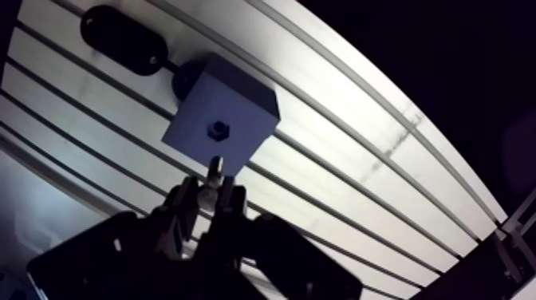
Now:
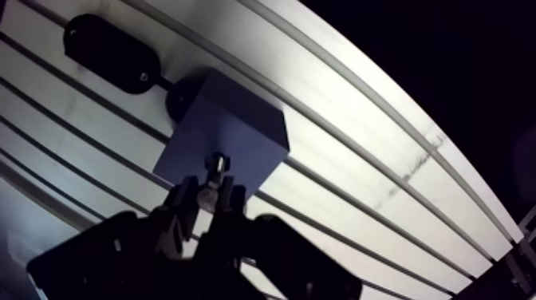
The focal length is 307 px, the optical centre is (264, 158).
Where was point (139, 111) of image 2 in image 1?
[147, 91]
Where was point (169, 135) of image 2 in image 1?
[174, 112]
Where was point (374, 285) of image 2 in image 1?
[362, 259]
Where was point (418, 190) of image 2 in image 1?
[400, 165]
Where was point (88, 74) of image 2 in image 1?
[102, 58]
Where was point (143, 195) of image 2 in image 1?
[148, 169]
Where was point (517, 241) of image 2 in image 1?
[501, 221]
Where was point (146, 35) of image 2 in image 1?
[155, 24]
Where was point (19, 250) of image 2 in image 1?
[25, 231]
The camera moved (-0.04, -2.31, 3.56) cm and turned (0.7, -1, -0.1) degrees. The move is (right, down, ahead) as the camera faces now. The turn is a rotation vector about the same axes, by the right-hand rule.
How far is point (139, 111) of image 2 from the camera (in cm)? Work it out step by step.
Same point in image 1: (147, 91)
Lens distortion: too large to triangulate
Estimated depth ~ 26.9 cm
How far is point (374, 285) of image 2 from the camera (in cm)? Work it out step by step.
Same point in image 1: (362, 259)
Lens distortion: too large to triangulate
Estimated depth ~ 42.4 cm
